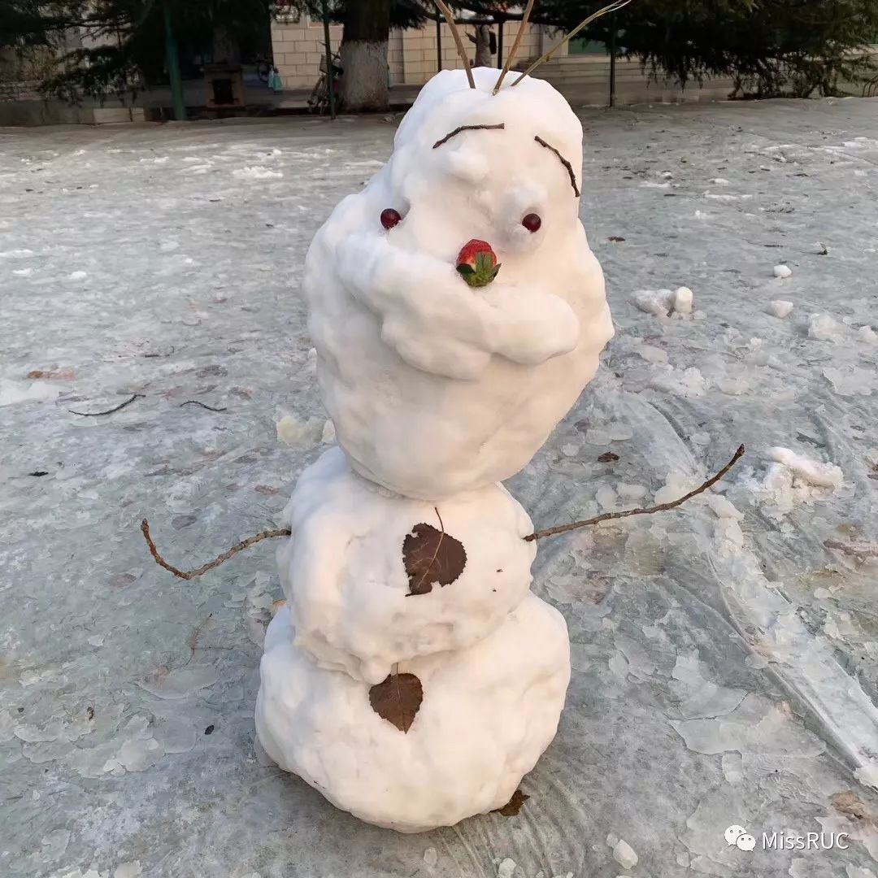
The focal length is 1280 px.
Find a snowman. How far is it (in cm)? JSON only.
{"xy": [429, 463], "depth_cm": 111.4}
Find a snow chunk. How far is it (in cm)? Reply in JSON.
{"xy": [442, 735], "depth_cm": 119.3}
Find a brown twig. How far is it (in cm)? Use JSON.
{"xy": [638, 510], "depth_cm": 123.2}
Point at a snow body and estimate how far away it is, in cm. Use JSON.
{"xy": [441, 332], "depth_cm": 103.8}
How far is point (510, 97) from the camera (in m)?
1.051
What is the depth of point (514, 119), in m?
1.044
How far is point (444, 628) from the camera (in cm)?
116.1
